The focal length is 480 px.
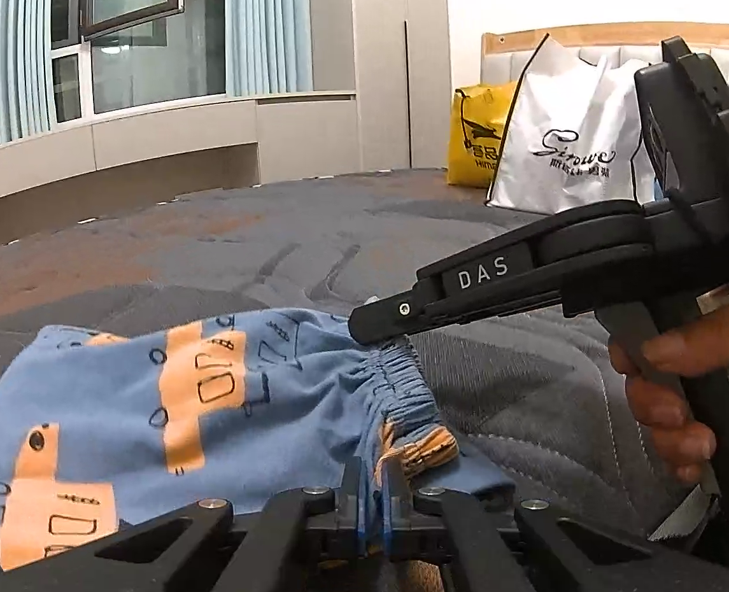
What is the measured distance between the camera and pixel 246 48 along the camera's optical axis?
2.135m

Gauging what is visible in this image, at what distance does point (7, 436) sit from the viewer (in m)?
0.152

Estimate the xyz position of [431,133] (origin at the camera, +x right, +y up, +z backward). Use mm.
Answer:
(332, 824, -2289)

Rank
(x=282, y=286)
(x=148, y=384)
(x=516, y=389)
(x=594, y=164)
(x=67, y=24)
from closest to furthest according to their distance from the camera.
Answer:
1. (x=148, y=384)
2. (x=516, y=389)
3. (x=282, y=286)
4. (x=594, y=164)
5. (x=67, y=24)

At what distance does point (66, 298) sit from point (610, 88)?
0.904 m

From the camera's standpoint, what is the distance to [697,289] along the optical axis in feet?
0.451

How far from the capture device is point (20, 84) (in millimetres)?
1608

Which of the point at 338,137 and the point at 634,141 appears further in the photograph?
the point at 338,137

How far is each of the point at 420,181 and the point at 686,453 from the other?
1.255 meters

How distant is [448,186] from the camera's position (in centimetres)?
123.2

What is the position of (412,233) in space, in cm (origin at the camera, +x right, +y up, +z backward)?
(6.8, 8.9, -67.3)

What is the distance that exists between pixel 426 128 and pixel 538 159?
5.210 feet

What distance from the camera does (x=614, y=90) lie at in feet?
2.337

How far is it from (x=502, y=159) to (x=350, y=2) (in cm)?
157.1

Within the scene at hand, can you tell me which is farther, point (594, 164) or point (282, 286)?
point (594, 164)

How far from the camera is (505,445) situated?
0.675 feet

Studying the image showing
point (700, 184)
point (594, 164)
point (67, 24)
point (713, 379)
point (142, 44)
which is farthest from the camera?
point (142, 44)

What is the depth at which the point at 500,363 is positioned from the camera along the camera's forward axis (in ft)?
0.900

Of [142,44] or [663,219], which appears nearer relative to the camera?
[663,219]

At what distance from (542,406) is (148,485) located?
192 millimetres

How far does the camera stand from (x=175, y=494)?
0.150 metres

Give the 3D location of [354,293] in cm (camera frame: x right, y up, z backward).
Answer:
(-0.9, 0.3, -43.6)

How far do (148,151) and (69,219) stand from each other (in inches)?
22.07
